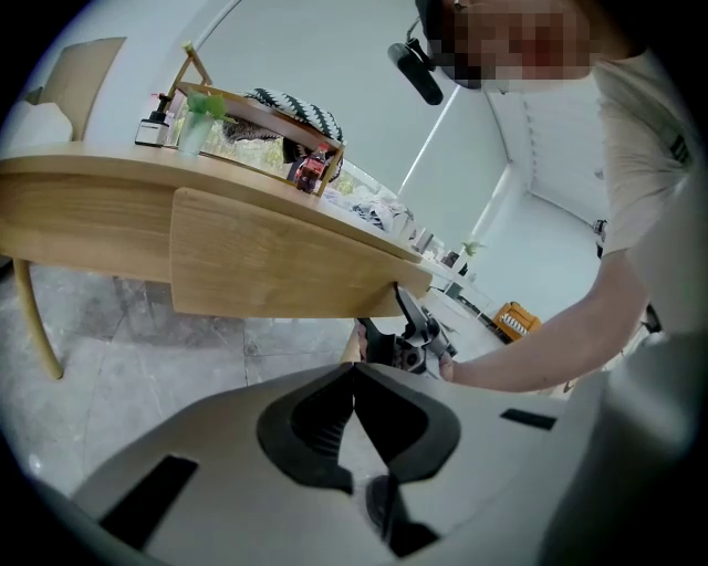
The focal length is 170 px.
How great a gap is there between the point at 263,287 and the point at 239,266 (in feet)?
0.104

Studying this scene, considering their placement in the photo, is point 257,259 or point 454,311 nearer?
point 257,259

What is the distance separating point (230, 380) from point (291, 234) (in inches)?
16.91

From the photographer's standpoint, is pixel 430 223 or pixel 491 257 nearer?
pixel 430 223

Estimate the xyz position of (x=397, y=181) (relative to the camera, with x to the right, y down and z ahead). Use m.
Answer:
(0.373, -0.818, 1.234)

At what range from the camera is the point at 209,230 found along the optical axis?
104mm

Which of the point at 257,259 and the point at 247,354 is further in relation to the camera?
the point at 247,354

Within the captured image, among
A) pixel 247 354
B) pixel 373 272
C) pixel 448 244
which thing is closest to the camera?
pixel 373 272

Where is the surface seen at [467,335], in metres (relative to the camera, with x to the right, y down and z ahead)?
(1.165, 0.554, 1.458)

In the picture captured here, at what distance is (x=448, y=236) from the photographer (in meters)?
1.961

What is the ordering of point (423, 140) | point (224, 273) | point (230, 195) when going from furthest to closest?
point (423, 140) → point (224, 273) → point (230, 195)

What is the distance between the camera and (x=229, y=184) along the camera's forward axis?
0.101 meters

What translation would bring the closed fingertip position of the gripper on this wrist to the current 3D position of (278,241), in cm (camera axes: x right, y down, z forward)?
(-7.4, -8.9, 3.0)

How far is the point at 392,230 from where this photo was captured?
1.244 m

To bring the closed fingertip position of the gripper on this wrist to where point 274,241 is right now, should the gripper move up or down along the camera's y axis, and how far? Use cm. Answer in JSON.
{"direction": "up", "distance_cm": 8.8}

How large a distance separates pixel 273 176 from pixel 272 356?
59.3cm

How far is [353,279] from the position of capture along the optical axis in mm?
211

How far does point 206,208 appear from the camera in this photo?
96 millimetres

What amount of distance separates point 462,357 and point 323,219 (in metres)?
1.364

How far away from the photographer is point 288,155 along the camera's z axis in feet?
2.287

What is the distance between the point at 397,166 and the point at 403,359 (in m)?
1.398

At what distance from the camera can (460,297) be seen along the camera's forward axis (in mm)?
3009

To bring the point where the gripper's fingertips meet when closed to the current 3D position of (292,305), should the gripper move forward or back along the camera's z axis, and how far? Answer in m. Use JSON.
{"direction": "forward", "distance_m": 0.072}

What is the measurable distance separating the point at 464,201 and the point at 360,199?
1398mm

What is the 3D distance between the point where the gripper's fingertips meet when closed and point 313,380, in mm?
40

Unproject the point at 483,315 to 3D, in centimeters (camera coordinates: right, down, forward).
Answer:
(250.0, 65.9, 266.9)

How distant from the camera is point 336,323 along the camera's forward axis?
739 mm
